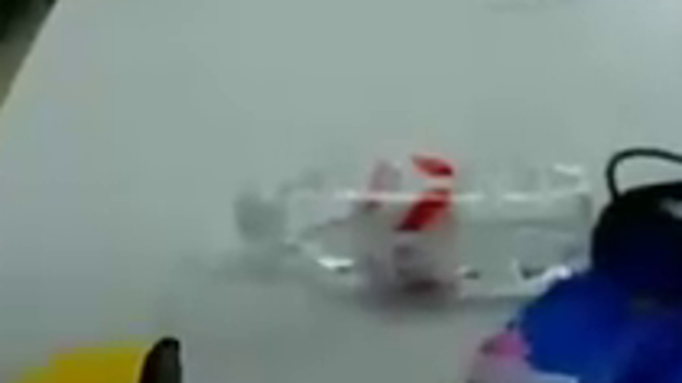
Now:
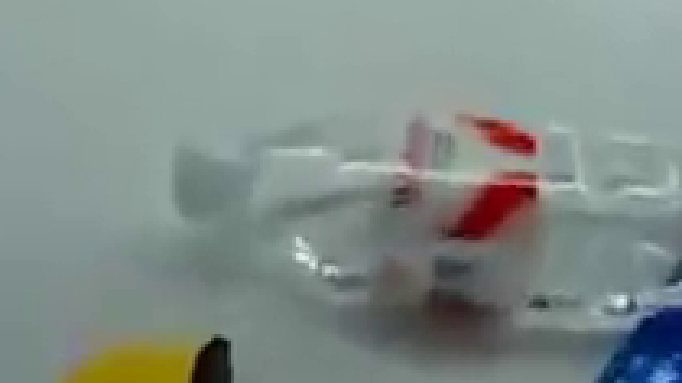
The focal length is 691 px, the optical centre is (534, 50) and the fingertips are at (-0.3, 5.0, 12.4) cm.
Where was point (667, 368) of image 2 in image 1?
[558, 317]
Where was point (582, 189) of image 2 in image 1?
[481, 198]
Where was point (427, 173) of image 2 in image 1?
[382, 196]
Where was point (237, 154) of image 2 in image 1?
[274, 196]
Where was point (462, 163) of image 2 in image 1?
[405, 187]
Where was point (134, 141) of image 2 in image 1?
[202, 192]
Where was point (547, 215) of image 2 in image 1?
[457, 218]
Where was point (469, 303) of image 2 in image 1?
[427, 281]
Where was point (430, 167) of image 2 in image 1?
[385, 192]
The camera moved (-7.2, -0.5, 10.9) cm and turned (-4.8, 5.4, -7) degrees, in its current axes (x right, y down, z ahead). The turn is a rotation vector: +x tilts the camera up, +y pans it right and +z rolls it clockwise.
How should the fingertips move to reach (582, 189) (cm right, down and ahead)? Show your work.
Match in image 1: (481, 198)
Lens distortion: small
Corrected for the turn = (481, 198) rotated by (4.8, -5.4, 7) degrees = (402, 128)
Shift in x = 402 - 582 = -180 px
Pixels from centre = 402 - 534 = -132 px
Depth = (focal length × move right - pixels from centre × move ahead) / shift = (691 × (-7.2) - (-132) × 10.9) / (-180) = (-4975.2 - (-1438.8)) / (-180) = -3536.4 / (-180) = 19.6 cm
Right of the camera = (x - centre x) × depth / focal length = (582 - 534) × 19.6 / 691 = 1.4 cm
Down from the camera = (y - centre y) × depth / focal length = (189 - 50) × 19.6 / 691 = 3.9 cm
From the fingertips = (right, down, depth) - fingertips = (1.4, 3.9, 19.6) - (-0.3, 5.0, 12.4) = (1.7, -1.1, 7.2) cm
Is that point where the fingertips would close? no
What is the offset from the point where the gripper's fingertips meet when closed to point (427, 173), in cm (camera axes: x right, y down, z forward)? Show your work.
Match in image 1: (382, 196)
Lens distortion: small
Corrected for the turn = (382, 196) rotated by (4.8, -5.4, 7) degrees = (301, 116)
Shift in x = 301 - 427 = -126 px
Pixels from centre = 301 - 534 = -233 px
Depth = (focal length × move right - pixels from centre × move ahead) / shift = (691 × (-7.2) - (-233) × 10.9) / (-126) = (-4975.2 - (-2539.7)) / (-126) = -2435.5 / (-126) = 19.3 cm
Right of the camera = (x - centre x) × depth / focal length = (427 - 534) × 19.3 / 691 = -3.0 cm
Down from the camera = (y - centre y) × depth / focal length = (173 - 50) × 19.3 / 691 = 3.4 cm
From the fingertips = (right, down, depth) - fingertips = (-3.0, 3.4, 19.3) - (-0.3, 5.0, 12.4) = (-2.7, -1.6, 6.9) cm
Is that point where the fingertips would close? no
